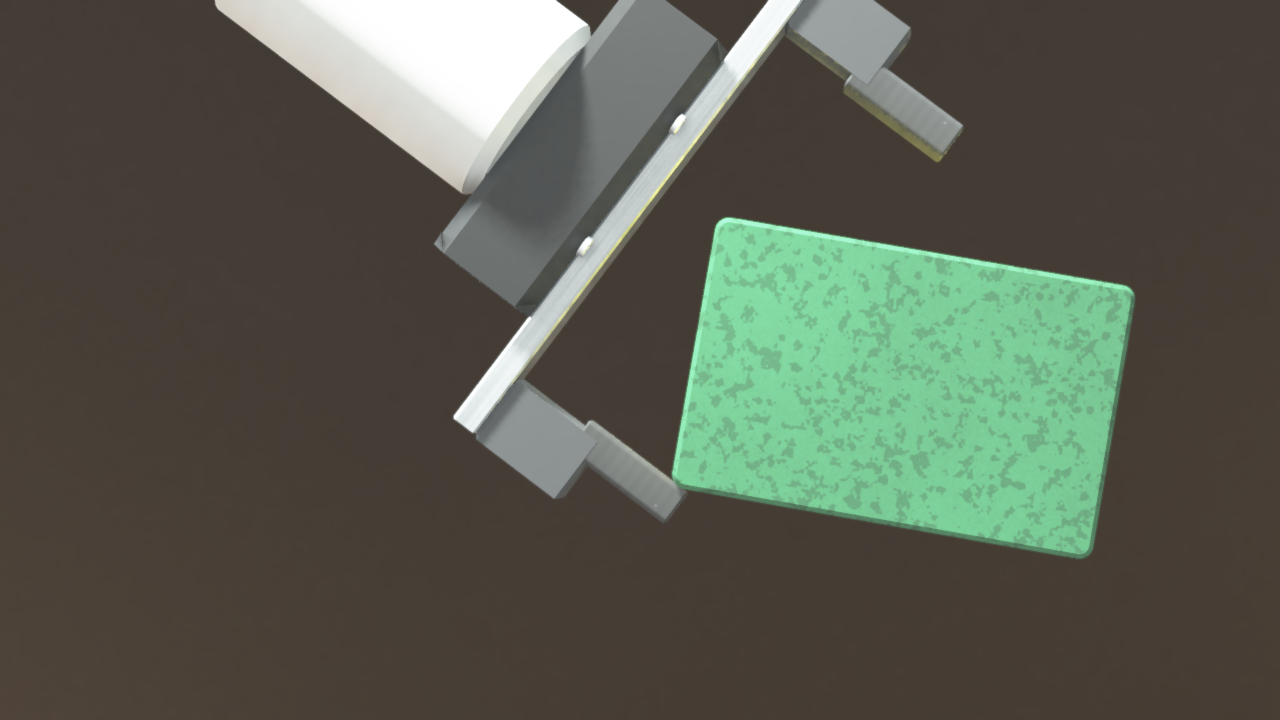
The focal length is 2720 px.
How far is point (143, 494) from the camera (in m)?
0.928
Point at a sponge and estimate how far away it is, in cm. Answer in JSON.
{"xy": [904, 387], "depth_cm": 58.8}
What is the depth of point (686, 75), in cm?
59.8
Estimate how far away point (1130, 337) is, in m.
1.050
